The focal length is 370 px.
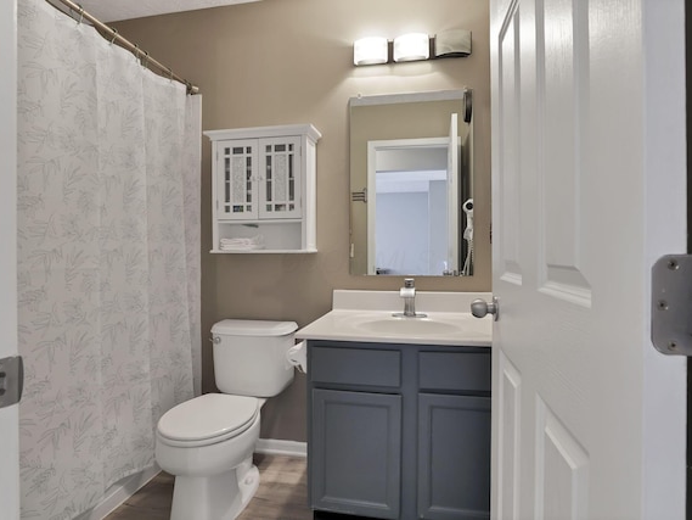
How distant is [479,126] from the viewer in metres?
1.86

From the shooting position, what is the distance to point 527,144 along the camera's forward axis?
2.24ft

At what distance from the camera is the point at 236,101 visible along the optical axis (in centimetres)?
216

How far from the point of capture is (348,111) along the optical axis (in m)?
2.01

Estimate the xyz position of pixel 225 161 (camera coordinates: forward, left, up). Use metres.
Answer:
(2.02, 0.65, 0.53)

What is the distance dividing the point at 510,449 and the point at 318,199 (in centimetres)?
155

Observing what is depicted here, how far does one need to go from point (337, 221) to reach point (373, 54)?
0.89m

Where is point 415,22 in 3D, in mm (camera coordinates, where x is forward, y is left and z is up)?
(1926, -365, 1243)

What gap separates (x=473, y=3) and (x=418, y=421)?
2.00 m

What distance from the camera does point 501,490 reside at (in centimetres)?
87

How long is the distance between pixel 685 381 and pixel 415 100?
1.86 m

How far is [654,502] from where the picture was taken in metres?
0.32

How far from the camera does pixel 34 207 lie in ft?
4.29

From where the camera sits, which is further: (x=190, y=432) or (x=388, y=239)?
(x=388, y=239)

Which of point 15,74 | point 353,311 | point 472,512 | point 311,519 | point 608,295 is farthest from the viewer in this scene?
point 353,311

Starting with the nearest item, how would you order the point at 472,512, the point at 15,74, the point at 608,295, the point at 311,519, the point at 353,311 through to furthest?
the point at 608,295
the point at 15,74
the point at 472,512
the point at 311,519
the point at 353,311

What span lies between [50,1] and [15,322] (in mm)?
1568

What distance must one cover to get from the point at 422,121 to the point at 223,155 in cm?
108

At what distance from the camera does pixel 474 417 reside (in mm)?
1343

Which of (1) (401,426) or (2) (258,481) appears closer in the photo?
(1) (401,426)

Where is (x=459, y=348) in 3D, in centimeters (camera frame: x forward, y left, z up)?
(137, -42, -33)

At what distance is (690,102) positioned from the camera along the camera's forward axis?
309 millimetres

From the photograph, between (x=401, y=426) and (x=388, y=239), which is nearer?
(x=401, y=426)
